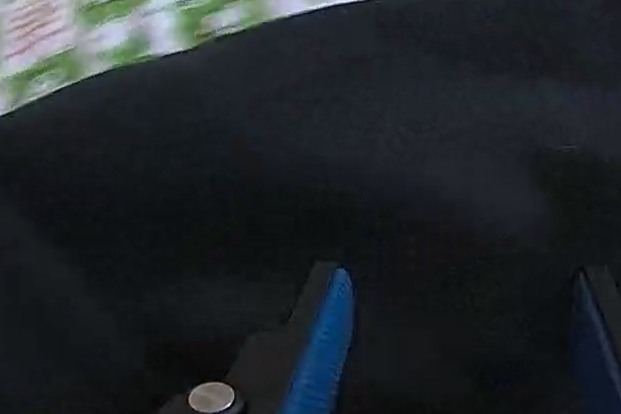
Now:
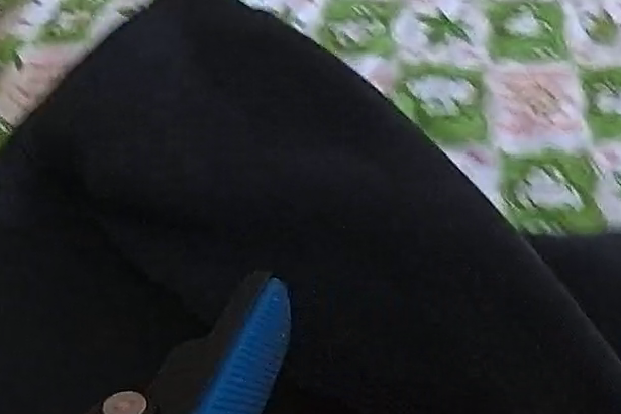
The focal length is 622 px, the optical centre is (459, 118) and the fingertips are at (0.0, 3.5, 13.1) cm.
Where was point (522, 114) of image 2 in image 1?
[23, 38]
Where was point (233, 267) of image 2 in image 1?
out of view
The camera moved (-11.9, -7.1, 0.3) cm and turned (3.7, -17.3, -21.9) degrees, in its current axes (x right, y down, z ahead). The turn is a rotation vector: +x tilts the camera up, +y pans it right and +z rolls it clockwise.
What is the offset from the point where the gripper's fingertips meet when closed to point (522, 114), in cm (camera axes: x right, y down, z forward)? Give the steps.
Match in image 1: (23, 38)
Lens distortion: too large to triangulate
Estimated depth ≈ 26.2 cm
Right of the camera = (x − centre x) × depth ÷ focal length = (522 − 459) × 26.2 ÷ 622 = 2.7 cm
Down from the camera = (y − centre y) × depth ÷ focal length = (114 − 118) × 26.2 ÷ 622 = -0.2 cm
Offset = (right, down, depth) − fingertips = (2.7, -0.2, 26.2) − (0.0, 3.5, 13.1) = (2.7, -3.7, 13.1) cm
Between the fingers? no
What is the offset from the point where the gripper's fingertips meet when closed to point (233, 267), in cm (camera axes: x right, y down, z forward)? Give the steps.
Match in image 1: out of view, so can't triangulate
Estimated depth ≈ 16.2 cm
Right of the camera ≈ -6.3 cm
Down from the camera ≈ 4.2 cm
Offset = (right, down, depth) − fingertips = (-6.3, 4.2, 16.2) − (0.0, 3.5, 13.1) = (-6.3, 0.7, 3.1) cm
Between the fingers? no
